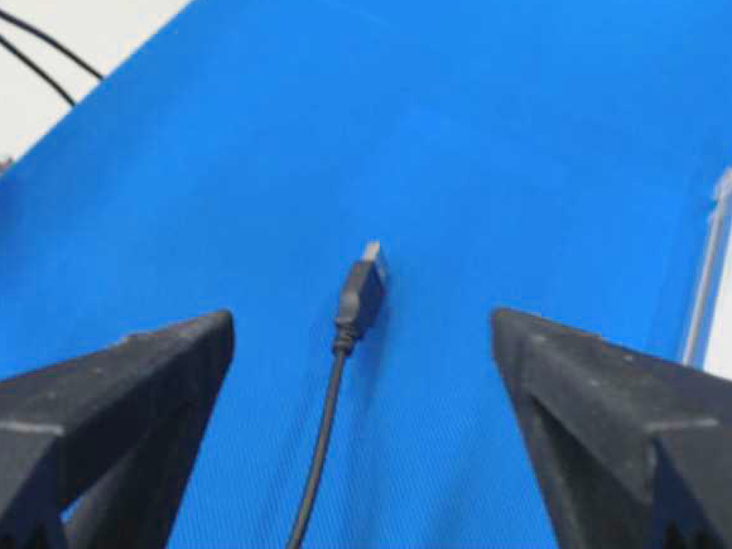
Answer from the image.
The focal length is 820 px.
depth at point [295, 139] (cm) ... 32
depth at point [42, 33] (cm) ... 31
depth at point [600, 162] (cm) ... 33
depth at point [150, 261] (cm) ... 28
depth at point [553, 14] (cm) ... 39
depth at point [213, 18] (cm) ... 36
